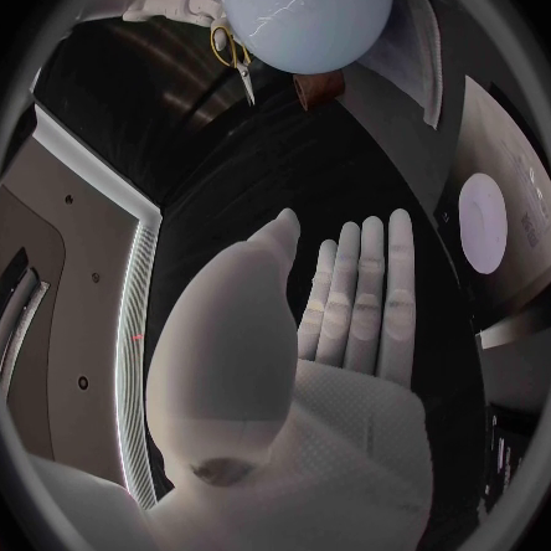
The spot at pixel (216, 225) is at a depth of 97.9 cm.
The spot at pixel (276, 130) is at a depth of 97.5 cm.
The spot at pixel (418, 341) is at a depth of 38.4 cm.
